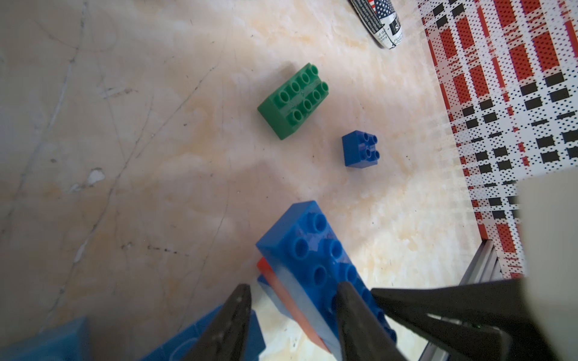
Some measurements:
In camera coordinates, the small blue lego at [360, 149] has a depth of 207mm.
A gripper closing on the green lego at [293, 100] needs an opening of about 30mm.
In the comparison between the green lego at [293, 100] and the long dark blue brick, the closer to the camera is the long dark blue brick.
